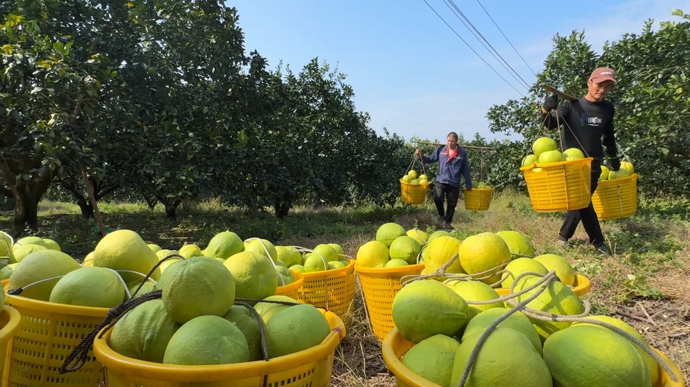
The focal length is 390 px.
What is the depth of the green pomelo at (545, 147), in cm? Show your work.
Opposite edges: (532, 150), (555, 141)
True size ≈ 26.7 cm
Apparent size = sqrt((555 - 532)^2 + (150 - 141)^2) = 25 px
Distance from the camera = focal length * true size / apparent size = 390 * 26.7 / 25 = 416.5 cm
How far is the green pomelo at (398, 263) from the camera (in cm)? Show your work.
Opposite edges: (384, 266), (408, 263)
True size ≈ 15.7 cm
Apparent size = sqrt((408 - 384)^2 + (266 - 263)^2) = 24 px
Distance from the camera = focal length * true size / apparent size = 390 * 15.7 / 24 = 255.1 cm
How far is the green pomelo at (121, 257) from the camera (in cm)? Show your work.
Opposite edges: (99, 241), (151, 268)
True size ≈ 26.0 cm
Apparent size = sqrt((151 - 99)^2 + (268 - 241)^2) = 59 px
Distance from the camera = focal length * true size / apparent size = 390 * 26.0 / 59 = 171.9 cm
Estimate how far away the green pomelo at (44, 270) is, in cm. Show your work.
Opposite edges: (62, 252), (20, 295)
True size ≈ 24.7 cm
Apparent size = sqrt((62 - 20)^2 + (295 - 252)^2) = 60 px
Distance from the camera = focal length * true size / apparent size = 390 * 24.7 / 60 = 160.6 cm
